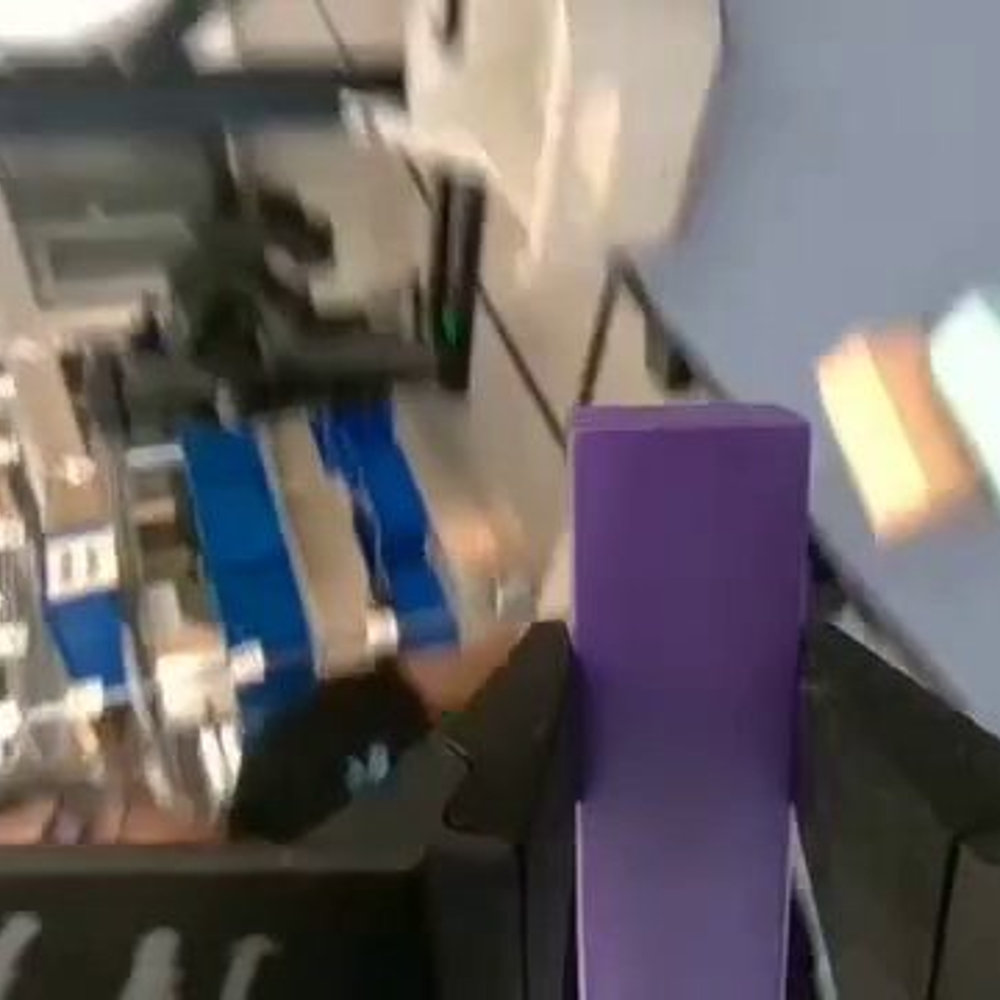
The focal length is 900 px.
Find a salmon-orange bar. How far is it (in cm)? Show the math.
Pixel: (912, 468)
Edge pixels: (841, 449), (945, 410)
Apparent span = sqrt((945 - 841)^2 + (449 - 410)^2) = 111 px
Real span ≈ 3.7 cm
Depth = focal length * real span / apparent span = 900 * 3.7 / 111 = 30.0 cm
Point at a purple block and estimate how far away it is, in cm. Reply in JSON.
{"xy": [690, 509], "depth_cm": 8.9}
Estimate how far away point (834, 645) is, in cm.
9.4
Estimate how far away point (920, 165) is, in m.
0.30
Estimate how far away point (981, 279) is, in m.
0.29
